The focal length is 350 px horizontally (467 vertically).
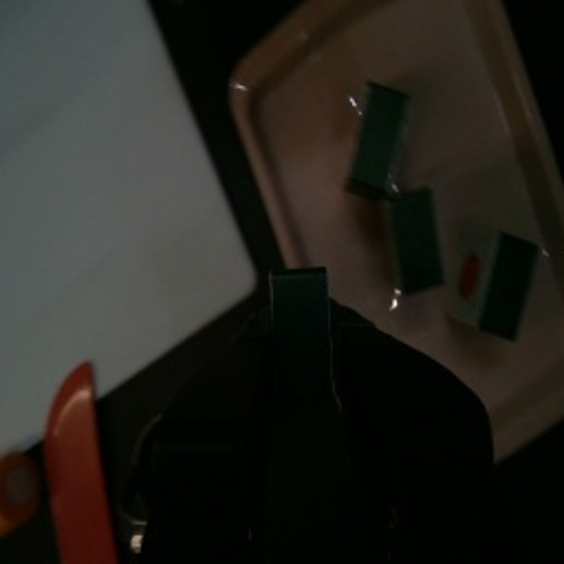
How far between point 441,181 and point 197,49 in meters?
0.15

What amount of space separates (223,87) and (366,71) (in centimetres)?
8.4

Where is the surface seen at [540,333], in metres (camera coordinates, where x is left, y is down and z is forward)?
(-0.151, 0.023, 0.201)

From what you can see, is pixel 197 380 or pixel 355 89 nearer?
pixel 197 380

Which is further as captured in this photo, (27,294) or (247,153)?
(27,294)

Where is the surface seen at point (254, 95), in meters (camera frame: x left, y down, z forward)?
(0.017, -0.081, 0.199)

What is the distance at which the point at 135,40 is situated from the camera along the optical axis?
205 mm

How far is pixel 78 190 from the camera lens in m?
0.21

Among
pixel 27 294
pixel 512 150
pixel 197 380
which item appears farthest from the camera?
pixel 27 294

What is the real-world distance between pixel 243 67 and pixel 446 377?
0.562 ft

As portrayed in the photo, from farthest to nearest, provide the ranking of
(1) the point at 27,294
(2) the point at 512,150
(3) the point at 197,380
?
(1) the point at 27,294
(2) the point at 512,150
(3) the point at 197,380

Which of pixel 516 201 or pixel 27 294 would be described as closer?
pixel 516 201

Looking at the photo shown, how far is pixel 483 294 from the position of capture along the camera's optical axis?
167 mm

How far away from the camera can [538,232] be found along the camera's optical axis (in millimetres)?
197

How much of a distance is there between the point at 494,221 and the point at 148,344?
216 mm

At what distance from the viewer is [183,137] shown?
0.680ft

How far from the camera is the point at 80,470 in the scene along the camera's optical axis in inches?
8.84

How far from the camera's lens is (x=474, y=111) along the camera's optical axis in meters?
0.20

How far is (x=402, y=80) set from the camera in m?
0.20

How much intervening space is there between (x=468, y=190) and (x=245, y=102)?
13.4 centimetres

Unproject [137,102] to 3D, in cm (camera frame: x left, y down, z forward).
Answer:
(8.9, -8.2, 20.8)

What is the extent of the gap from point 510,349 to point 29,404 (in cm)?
30.5

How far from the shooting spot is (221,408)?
3.06 inches
